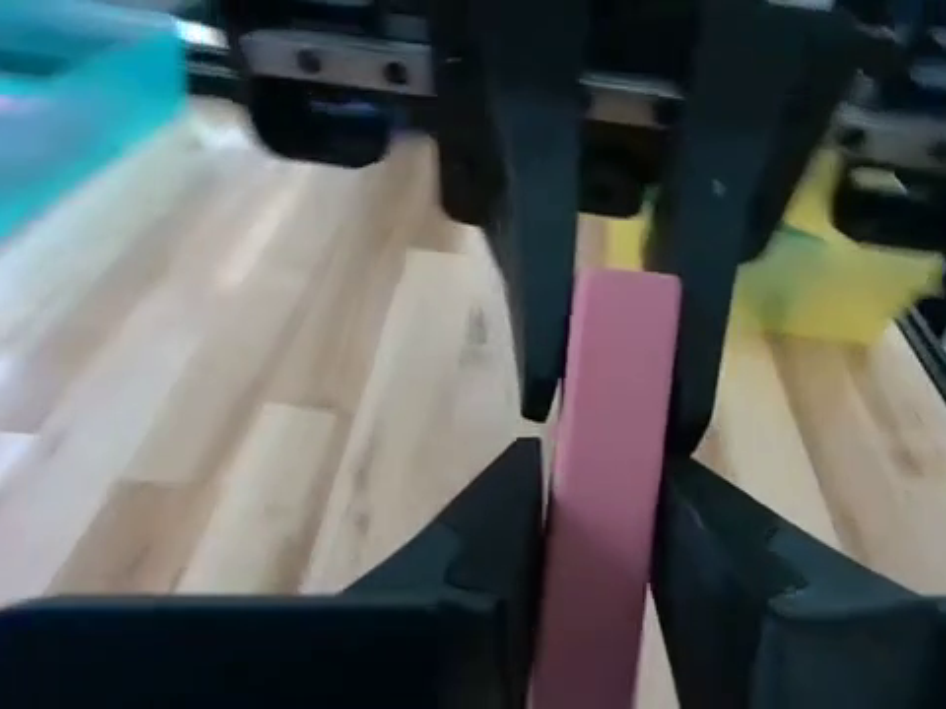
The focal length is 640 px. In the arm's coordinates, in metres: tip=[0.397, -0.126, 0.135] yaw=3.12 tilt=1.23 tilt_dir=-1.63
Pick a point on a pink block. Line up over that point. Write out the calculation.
Pink block: pixel (621, 343)
Spot straight below the gripper: (595, 471)
Gap right in the image ~ -0.002 m
Gap up in the image ~ -0.004 m
Image right, in the arm's axes = (cos(yaw), sin(yaw)) = (cos(3.12), sin(3.12)) = (-1.000, 0.022)
Image up, in the arm's axes = (-sin(yaw), cos(yaw)) = (-0.022, -1.000)
Move = gap right * image right + gap up * image up = -0.002 * (-1.000, 0.022) + (-0.004) * (-0.022, -1.000) = (0.002, 0.004) m
Target = tip + move = (0.397, -0.126) + (0.002, 0.004) = (0.399, -0.122) m
Distance to move = sqrt(0.002**2 + 0.004**2) = 0.004 m
Already lined up (within 0.02 m)? 0.004 < 0.02, so yes
